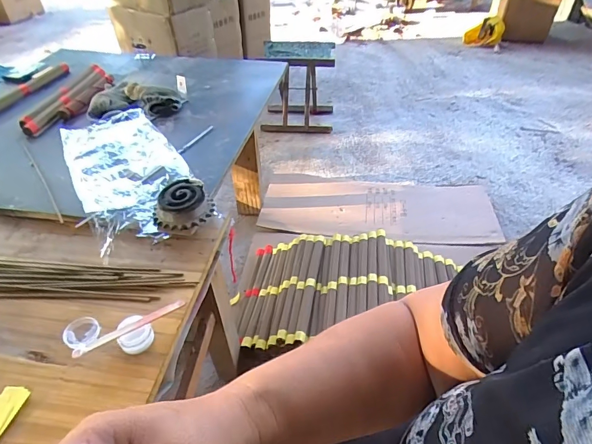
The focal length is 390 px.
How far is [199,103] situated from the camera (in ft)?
2.84

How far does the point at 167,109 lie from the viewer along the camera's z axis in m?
0.83

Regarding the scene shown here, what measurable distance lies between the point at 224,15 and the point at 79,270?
1.95 metres

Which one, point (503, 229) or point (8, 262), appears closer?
point (8, 262)

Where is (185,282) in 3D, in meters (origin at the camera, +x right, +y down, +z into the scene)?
(-0.144, 0.079, 0.507)

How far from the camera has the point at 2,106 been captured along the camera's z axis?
2.762 feet

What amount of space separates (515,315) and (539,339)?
2.8cm

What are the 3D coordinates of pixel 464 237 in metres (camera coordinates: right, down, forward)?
(0.483, 0.046, 1.119)

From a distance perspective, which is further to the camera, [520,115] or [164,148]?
[520,115]

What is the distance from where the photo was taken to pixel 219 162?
26.83 inches

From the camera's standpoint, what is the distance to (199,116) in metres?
0.82

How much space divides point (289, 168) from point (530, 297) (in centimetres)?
123.9

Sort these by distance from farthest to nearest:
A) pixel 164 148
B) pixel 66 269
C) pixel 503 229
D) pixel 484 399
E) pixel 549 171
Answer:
1. pixel 549 171
2. pixel 503 229
3. pixel 164 148
4. pixel 66 269
5. pixel 484 399

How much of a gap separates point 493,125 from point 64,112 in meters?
1.55

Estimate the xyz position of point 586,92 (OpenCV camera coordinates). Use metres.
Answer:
(1.358, -0.607, 1.818)

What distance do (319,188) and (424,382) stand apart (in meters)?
1.04

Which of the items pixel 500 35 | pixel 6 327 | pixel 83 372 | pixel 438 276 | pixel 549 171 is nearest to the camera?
pixel 83 372

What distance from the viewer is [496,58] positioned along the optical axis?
7.051 feet

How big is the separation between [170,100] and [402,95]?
4.409 ft

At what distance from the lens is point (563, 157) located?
143.4 cm

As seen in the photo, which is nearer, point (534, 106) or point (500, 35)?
point (534, 106)

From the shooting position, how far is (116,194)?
59.0 cm

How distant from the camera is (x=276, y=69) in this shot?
3.291ft
